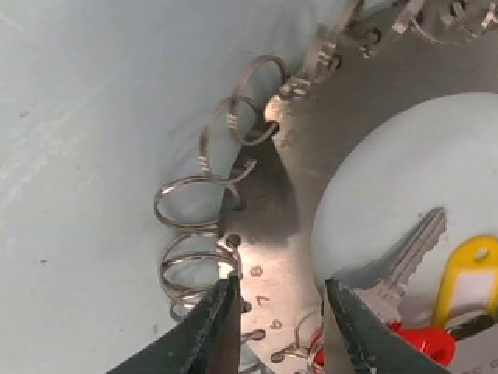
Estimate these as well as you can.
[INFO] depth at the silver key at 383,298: 19.5 cm.
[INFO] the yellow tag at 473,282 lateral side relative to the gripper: Right.
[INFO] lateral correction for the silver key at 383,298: Right.
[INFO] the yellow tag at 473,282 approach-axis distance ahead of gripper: 3.1 cm.
